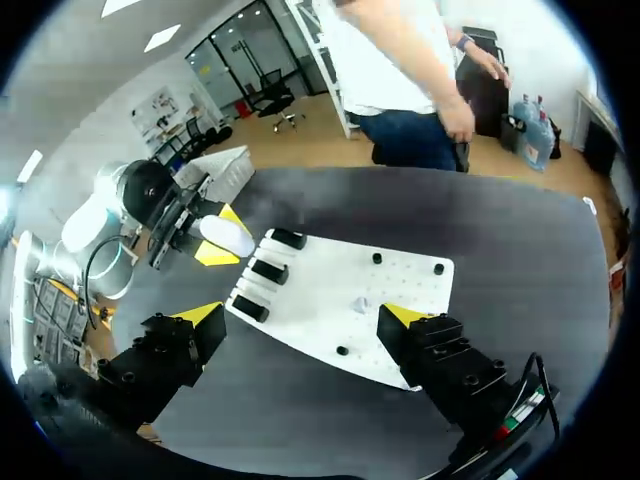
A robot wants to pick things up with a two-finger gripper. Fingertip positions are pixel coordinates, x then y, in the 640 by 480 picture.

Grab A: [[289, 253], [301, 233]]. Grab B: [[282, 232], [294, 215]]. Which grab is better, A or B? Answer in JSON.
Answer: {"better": "A", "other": "finger_hits_object"}

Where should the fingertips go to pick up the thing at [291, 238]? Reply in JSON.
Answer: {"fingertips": [[284, 253], [298, 231]]}

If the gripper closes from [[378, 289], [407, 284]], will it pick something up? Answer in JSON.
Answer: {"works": false, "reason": "misses"}

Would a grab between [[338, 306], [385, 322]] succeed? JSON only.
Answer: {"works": true}

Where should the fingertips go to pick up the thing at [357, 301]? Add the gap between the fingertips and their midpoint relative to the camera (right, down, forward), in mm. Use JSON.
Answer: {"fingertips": [[346, 312], [376, 308]], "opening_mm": 35, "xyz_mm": [60, 87, 223]}

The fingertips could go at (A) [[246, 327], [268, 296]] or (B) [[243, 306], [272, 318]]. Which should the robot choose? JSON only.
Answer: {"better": "A", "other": "finger_hits_object"}

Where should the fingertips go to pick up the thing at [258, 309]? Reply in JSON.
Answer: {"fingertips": [[248, 323], [262, 298]]}

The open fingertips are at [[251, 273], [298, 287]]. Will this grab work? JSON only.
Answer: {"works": true}

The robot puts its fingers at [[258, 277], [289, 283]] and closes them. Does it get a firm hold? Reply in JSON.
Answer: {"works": false, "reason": "too_narrow"}

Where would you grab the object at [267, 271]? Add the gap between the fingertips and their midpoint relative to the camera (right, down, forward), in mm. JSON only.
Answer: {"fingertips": [[268, 288], [281, 263]], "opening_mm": 42, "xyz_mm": [-47, 62, 299]}

